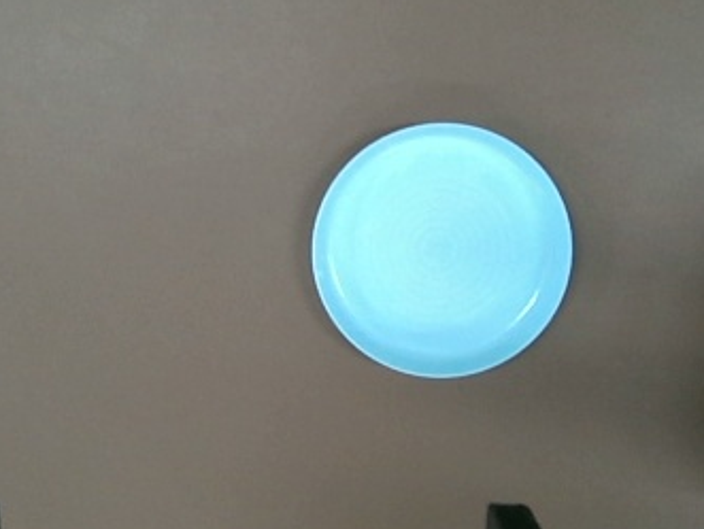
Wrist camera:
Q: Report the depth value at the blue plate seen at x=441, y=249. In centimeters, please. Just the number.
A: 61.5
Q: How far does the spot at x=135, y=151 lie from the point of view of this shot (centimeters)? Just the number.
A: 61.4
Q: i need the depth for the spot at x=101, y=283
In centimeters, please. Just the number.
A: 62.9
